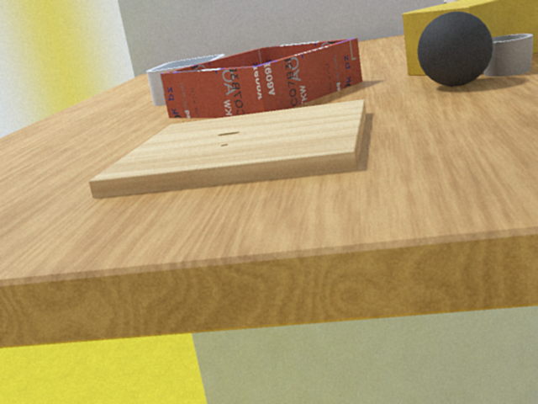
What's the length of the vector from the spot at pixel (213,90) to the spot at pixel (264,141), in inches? 6 inches
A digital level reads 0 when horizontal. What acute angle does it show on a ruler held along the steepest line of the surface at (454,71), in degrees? 62 degrees
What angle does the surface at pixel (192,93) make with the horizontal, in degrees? 90 degrees
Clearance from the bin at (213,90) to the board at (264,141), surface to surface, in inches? 1 inch
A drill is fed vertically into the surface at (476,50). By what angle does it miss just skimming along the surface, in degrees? 0 degrees
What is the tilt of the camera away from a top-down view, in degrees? 72 degrees
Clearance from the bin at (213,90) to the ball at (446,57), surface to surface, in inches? 3 inches
